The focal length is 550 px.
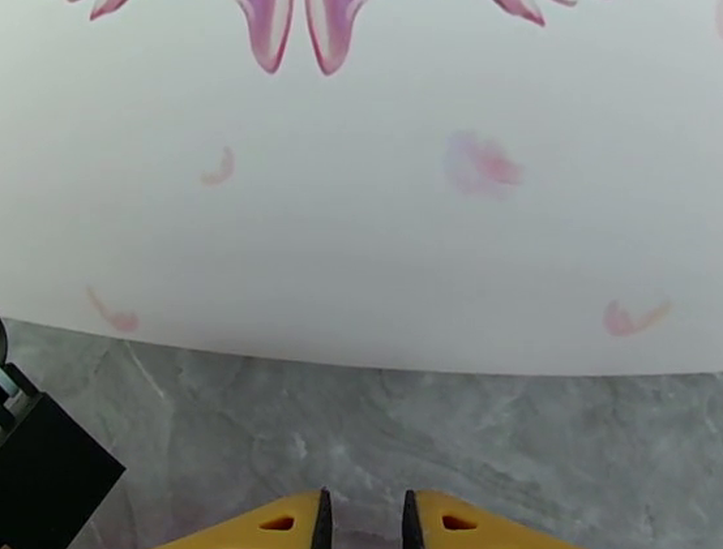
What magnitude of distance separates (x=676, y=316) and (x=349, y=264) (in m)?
0.305

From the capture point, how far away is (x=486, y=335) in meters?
0.471

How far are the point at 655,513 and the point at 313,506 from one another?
39.9cm

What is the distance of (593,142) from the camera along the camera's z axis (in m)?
0.366

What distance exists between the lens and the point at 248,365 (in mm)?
497

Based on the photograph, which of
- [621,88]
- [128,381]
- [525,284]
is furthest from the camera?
[128,381]

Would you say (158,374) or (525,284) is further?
(158,374)

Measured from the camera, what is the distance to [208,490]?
38.5cm

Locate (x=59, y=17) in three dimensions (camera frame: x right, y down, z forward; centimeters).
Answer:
(-23.5, -19.3, 33.9)

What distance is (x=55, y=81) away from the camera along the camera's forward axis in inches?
14.52

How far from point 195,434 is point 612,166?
0.392 metres

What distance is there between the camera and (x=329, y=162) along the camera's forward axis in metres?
0.394

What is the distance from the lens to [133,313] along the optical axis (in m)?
0.495

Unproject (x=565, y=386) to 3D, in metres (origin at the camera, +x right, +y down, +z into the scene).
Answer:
(0.189, 0.106, 0.479)

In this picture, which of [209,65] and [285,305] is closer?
[209,65]

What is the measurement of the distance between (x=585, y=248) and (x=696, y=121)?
13.8cm

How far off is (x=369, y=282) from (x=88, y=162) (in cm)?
25.6

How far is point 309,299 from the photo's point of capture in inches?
18.29

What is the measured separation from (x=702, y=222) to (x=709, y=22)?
0.168 meters

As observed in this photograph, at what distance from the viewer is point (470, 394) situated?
0.475m

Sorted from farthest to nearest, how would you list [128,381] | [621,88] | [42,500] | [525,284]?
1. [128,381]
2. [525,284]
3. [621,88]
4. [42,500]

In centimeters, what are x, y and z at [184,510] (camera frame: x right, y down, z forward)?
(-13.2, 17.9, 36.8)

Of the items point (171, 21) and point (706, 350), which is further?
point (706, 350)
